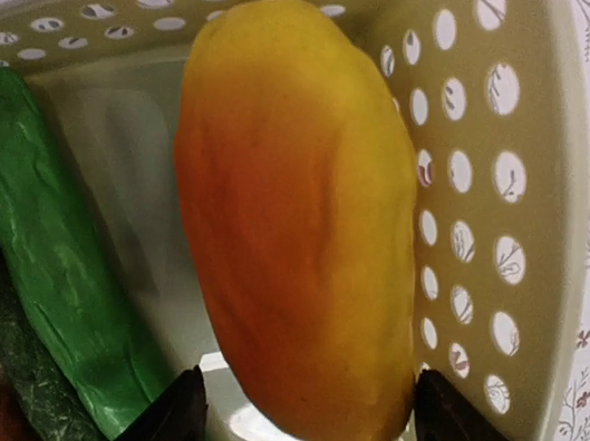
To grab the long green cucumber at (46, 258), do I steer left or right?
left
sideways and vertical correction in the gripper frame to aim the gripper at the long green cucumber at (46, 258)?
7.6 cm to the left, 3.3 cm up
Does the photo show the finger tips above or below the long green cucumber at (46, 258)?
below
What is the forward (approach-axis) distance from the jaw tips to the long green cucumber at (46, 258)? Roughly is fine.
approximately 1 centimetre
